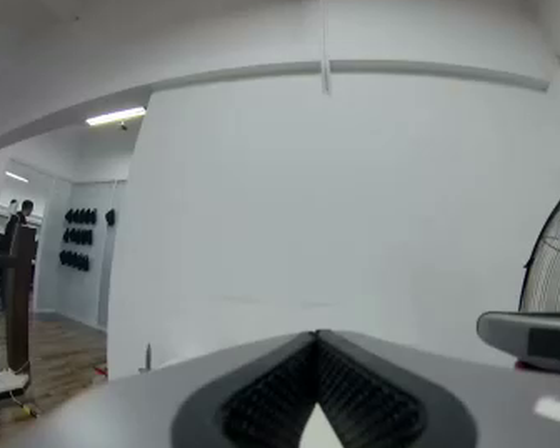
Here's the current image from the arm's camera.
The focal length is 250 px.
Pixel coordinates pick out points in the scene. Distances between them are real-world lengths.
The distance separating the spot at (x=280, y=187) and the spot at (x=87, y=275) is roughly 4.1 metres.
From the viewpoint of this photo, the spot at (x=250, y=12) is 1.3 metres away.
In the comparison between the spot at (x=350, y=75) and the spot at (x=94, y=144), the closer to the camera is the spot at (x=350, y=75).
